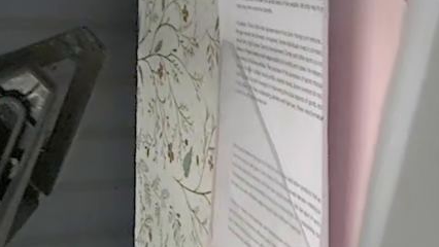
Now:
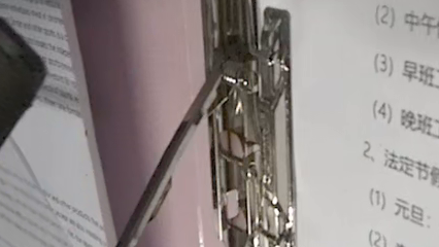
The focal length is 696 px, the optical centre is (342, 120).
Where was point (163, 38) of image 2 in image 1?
[381, 69]
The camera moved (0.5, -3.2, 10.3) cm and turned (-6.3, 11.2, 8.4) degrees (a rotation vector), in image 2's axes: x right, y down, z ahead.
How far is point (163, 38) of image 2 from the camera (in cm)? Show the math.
In image 1: (381, 69)
Lens distortion: small, but non-square pixels can throw off triangulation
Estimated depth ~ 21.6 cm
